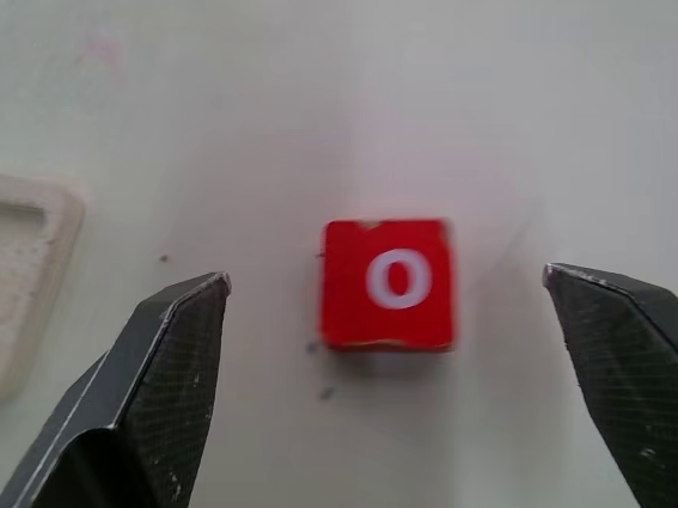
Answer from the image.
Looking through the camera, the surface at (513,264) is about 11.7 cm away.
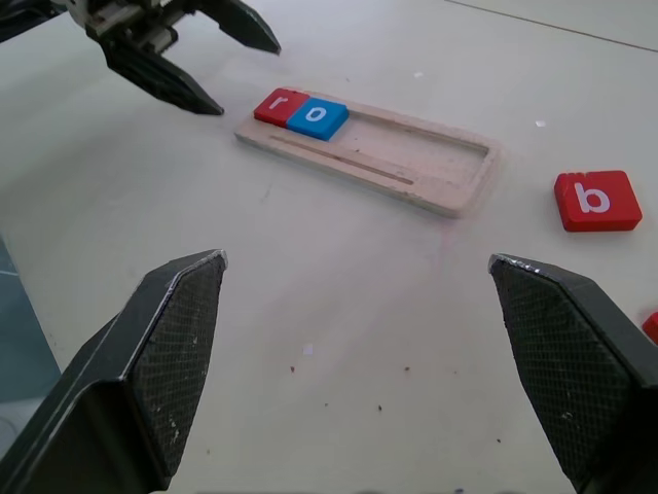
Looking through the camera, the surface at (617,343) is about 6.2 cm away.
